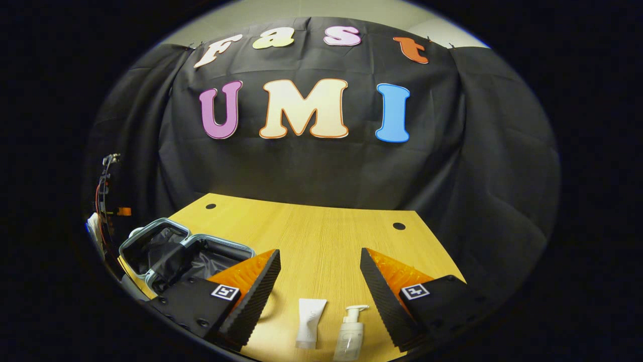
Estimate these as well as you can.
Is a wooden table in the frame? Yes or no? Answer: yes
